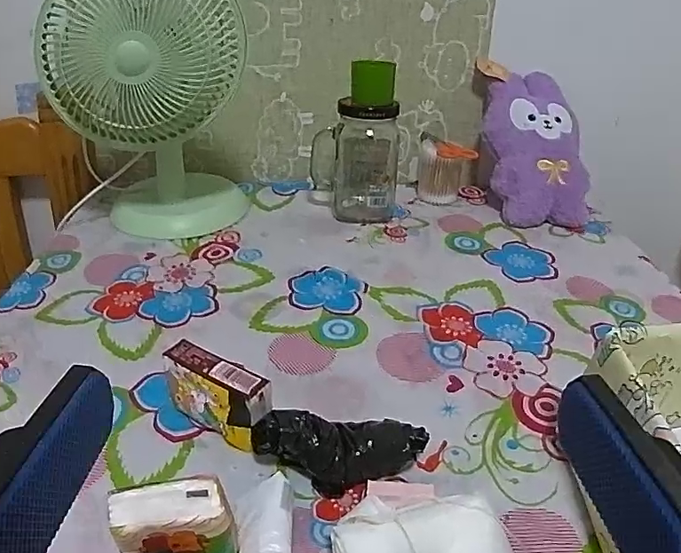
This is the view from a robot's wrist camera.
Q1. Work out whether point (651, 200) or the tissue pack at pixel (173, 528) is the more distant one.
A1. point (651, 200)

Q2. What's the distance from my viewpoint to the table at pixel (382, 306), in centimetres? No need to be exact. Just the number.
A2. 49

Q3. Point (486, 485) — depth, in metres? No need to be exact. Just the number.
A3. 0.32

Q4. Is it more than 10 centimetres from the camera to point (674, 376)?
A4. Yes

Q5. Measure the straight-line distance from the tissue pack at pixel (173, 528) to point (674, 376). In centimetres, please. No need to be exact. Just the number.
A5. 30

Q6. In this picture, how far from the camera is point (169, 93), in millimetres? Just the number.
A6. 481

